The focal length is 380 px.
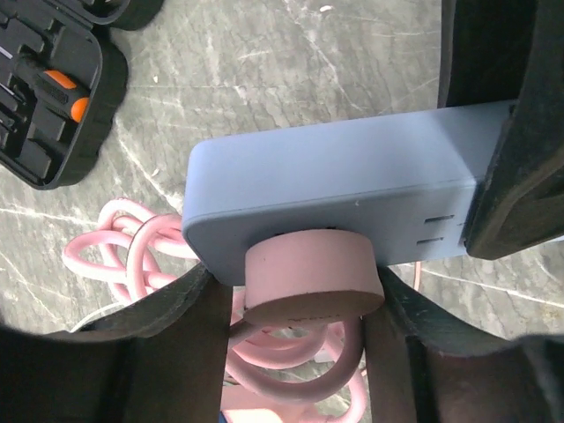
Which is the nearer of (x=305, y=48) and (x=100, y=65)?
(x=305, y=48)

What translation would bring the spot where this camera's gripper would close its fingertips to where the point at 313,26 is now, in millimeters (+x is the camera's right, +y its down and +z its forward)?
(14, -146, 113)

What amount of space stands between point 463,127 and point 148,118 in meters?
0.29

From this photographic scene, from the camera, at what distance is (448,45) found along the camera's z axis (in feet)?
0.28

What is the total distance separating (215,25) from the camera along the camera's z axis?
0.978 feet

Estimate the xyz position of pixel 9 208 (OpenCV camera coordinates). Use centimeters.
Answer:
(-28.3, -0.3, 42.2)

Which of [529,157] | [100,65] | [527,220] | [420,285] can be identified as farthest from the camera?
[100,65]

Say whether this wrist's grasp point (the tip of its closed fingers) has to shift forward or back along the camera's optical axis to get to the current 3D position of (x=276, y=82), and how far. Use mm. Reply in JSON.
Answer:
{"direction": "forward", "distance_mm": 128}

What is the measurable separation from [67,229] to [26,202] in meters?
0.07

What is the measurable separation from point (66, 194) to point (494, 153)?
0.40 m

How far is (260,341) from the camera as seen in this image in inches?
5.71

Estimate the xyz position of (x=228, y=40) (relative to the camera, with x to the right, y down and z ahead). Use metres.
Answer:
(-0.040, -0.130, 0.293)

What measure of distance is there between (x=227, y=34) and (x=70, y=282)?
277mm

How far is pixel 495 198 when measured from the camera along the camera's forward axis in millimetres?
78

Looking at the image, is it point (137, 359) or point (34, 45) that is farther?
point (34, 45)

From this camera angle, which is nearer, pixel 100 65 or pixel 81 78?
pixel 100 65

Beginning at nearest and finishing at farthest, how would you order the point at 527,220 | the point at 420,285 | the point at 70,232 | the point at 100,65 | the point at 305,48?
the point at 527,220 → the point at 420,285 → the point at 305,48 → the point at 100,65 → the point at 70,232

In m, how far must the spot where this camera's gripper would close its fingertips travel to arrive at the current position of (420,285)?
0.12

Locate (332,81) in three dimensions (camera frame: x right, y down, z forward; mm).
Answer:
(35, -89, 258)

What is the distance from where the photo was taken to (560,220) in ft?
0.29

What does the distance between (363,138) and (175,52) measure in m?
0.27

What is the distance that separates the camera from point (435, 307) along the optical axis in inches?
3.47

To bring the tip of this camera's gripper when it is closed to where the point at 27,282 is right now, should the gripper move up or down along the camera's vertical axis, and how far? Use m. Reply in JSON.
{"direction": "down", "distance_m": 0.055}

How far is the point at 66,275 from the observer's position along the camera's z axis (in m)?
0.39

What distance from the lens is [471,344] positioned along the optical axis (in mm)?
62

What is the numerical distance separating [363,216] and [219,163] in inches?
1.48

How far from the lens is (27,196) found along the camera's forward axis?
408 mm
